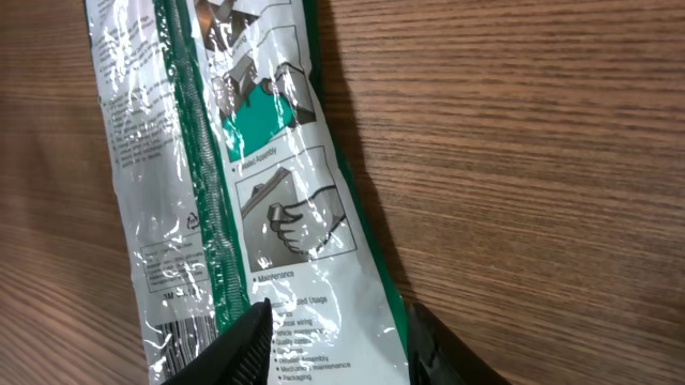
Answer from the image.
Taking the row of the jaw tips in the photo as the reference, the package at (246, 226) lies above it.
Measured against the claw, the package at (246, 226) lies left.
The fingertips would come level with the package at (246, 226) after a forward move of 5 cm.
